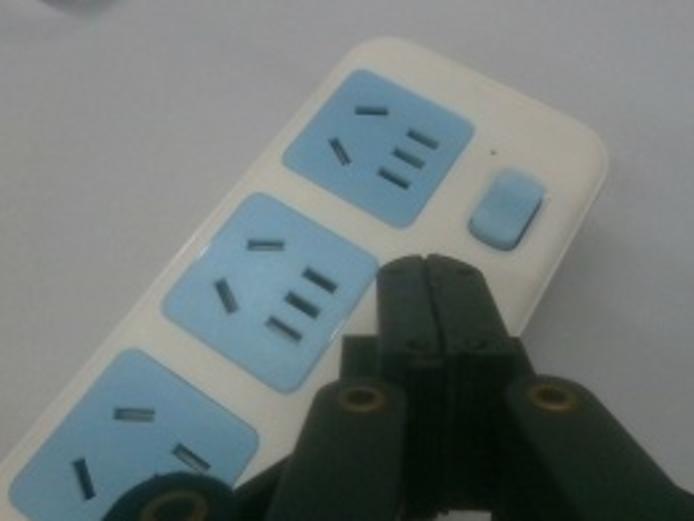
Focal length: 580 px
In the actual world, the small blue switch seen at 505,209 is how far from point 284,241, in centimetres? 4.8 centimetres
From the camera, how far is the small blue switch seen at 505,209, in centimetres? 12.4 centimetres
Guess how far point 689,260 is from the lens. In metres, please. 0.152 metres
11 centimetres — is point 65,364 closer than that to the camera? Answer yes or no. no
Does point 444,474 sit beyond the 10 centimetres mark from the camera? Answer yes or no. no
